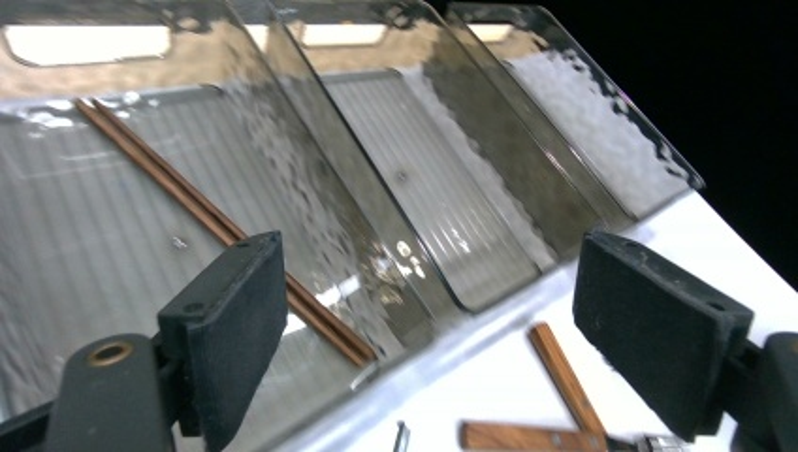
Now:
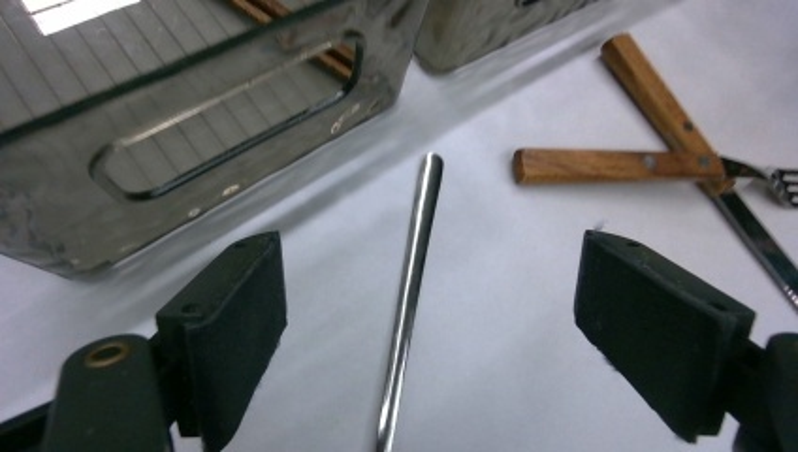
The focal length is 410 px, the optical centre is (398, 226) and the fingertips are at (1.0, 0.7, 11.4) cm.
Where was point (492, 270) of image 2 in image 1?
out of view
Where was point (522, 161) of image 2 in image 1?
[466, 432]
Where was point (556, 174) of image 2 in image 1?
[490, 446]
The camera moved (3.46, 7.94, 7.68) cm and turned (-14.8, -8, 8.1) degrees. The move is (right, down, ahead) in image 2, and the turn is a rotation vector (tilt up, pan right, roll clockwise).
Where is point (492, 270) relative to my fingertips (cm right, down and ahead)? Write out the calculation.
Match in image 1: out of view, so can't triangulate
Depth by eye: about 17.3 cm
Right of the camera = (x - centre x) * depth / focal length = (492 - 398) * 17.3 / 410 = 4.0 cm
Down from the camera = (y - centre y) * depth / focal length = (270 - 226) * 17.3 / 410 = 1.9 cm
Offset = (right, down, depth) - fingertips = (4.0, 1.9, 17.3) - (1.0, 0.7, 11.4) = (3.0, 1.2, 5.9) cm
Would closing now pinch that exact spot? no
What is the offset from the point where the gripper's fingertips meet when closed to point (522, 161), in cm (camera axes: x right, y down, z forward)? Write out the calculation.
Match in image 1: (466, 432)
Lens distortion: small
Without the rotation = (466, 432) rotated by (14.8, 8, -8.1) degrees = (538, 303)
Parallax in y = 303 - 161 = 142 px
Pixels from centre = 303 - 226 = 77 px
Depth = (focal length * move down - pixels from centre * move ahead) / parallax = (410 * 7.94 - 77 * 7.68) / 142 = (3255.4 - 591.36) / 142 = 2664.04 / 142 = 18.8 cm
Right of the camera = (x - centre x) * depth / focal length = (522 - 398) * 18.8 / 410 = 5.7 cm
Down from the camera = (y - centre y) * depth / focal length = (161 - 226) * 18.8 / 410 = -3.0 cm
Offset = (right, down, depth) - fingertips = (5.7, -3.0, 18.8) - (1.0, 0.7, 11.4) = (4.7, -3.7, 7.4) cm
Would closing now pinch that exact spot? no
